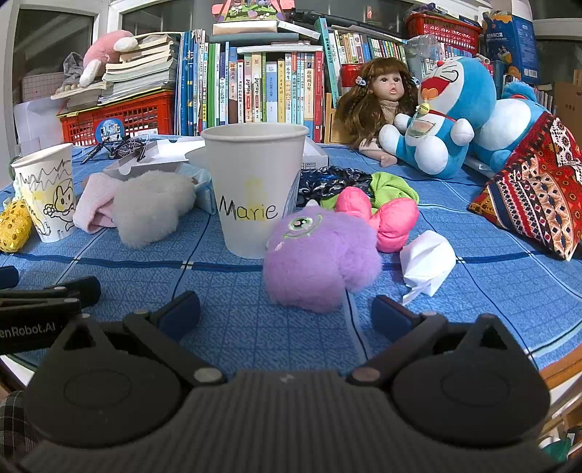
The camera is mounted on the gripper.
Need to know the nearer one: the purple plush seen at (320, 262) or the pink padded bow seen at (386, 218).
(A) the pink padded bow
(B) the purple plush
B
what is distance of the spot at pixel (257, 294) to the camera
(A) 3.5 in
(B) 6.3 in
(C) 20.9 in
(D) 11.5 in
B
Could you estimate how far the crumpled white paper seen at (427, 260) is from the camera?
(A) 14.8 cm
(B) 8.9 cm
A
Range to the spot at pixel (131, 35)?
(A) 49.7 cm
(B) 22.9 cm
A
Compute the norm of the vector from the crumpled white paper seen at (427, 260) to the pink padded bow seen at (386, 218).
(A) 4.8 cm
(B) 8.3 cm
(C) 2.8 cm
A
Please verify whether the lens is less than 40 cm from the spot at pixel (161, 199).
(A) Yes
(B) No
A
